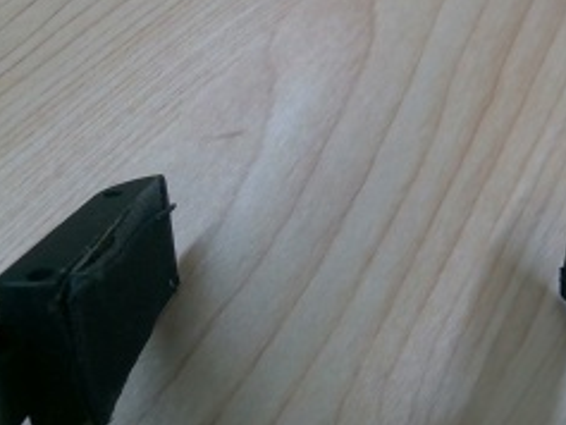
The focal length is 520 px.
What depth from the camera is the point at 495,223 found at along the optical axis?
104 millimetres

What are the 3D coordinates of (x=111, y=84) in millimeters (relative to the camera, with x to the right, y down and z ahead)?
(-39, -29, 122)

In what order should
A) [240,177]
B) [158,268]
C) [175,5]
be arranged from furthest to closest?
[175,5], [240,177], [158,268]

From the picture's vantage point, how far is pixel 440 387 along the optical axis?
0.301 ft

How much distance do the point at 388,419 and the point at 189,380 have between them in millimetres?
36

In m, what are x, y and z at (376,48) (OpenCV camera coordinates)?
(0.023, -0.040, 0.124)

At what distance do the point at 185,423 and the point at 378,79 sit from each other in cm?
8.4

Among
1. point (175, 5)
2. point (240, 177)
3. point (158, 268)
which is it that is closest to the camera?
point (158, 268)

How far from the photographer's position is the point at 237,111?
0.118 meters

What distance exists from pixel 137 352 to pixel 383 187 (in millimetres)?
58

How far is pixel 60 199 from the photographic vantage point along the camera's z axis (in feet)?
0.364

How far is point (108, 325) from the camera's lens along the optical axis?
0.238 ft

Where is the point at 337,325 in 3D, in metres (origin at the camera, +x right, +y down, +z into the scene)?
(0.011, 0.021, 0.097)

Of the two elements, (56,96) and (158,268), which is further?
(56,96)

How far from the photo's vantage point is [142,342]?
8.2cm

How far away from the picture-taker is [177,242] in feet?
0.347

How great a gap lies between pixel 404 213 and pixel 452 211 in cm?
1.0

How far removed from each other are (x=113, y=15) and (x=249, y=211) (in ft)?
0.207

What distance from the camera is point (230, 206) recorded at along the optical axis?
4.28 inches

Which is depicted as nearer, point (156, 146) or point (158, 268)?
point (158, 268)

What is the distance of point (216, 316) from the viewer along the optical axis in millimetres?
99
